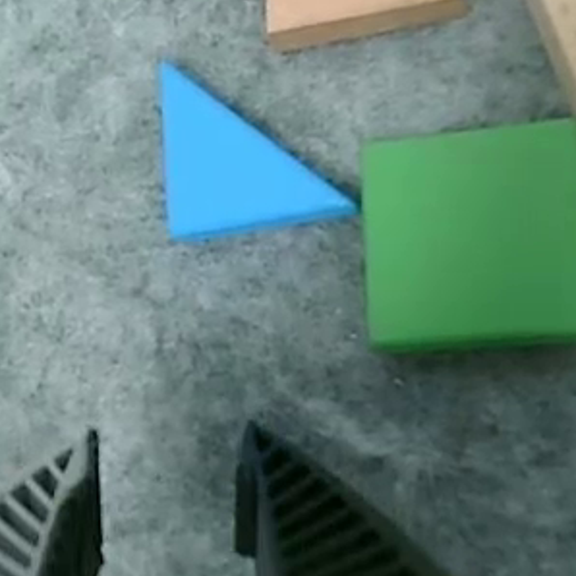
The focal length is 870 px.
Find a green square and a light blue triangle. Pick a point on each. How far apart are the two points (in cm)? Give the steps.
Green square: pixel (484, 250), depth ≈ 12.6 cm
Light blue triangle: pixel (234, 182), depth ≈ 14.2 cm
Difference across the image ≈ 3.7 cm
Depth difference = 14.2 − 12.6 = 1.6 cm
Distance = √(difference across the image² + depth difference²) = √(3.7² + 1.6²) = 4.0 cm
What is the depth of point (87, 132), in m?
0.156
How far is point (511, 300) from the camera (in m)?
0.123
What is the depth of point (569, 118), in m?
0.133
